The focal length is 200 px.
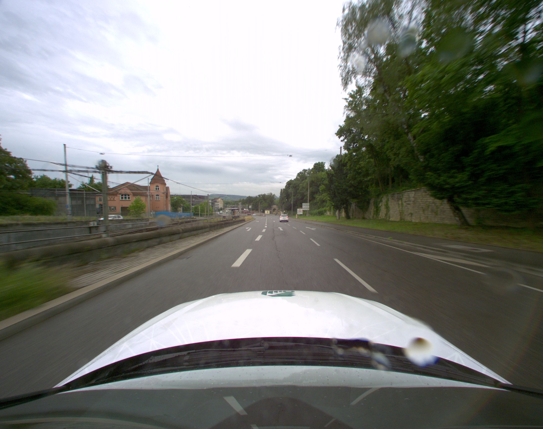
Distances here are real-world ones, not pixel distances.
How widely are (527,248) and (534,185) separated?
5137 mm

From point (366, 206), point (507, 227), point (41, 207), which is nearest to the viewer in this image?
point (507, 227)

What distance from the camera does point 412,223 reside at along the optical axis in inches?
697

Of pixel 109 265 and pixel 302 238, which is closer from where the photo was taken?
pixel 109 265

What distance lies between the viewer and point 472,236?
1011 centimetres

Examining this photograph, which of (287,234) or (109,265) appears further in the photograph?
(287,234)

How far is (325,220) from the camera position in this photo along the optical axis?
31.4m

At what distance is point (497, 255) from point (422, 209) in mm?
13585

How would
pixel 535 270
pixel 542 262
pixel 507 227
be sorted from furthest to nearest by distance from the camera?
pixel 507 227 → pixel 542 262 → pixel 535 270

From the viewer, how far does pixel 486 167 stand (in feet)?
31.7

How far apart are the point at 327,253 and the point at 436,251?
13.7 feet

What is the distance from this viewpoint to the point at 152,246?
8557 mm

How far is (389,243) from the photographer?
10.0m

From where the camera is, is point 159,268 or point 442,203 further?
point 442,203

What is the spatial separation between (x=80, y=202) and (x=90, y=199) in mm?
7656

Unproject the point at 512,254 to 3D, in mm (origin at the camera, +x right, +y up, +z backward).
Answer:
(7421, -1269, -6344)

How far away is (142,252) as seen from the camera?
24.2ft

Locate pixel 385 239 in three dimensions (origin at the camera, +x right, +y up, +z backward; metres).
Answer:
(5.99, -1.39, -11.02)

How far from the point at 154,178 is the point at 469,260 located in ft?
297

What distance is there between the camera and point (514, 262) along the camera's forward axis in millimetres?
5405

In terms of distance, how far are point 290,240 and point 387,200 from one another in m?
17.6

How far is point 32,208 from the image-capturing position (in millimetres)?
35549

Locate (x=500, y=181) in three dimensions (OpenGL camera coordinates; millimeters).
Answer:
(10613, 1486, -9570)
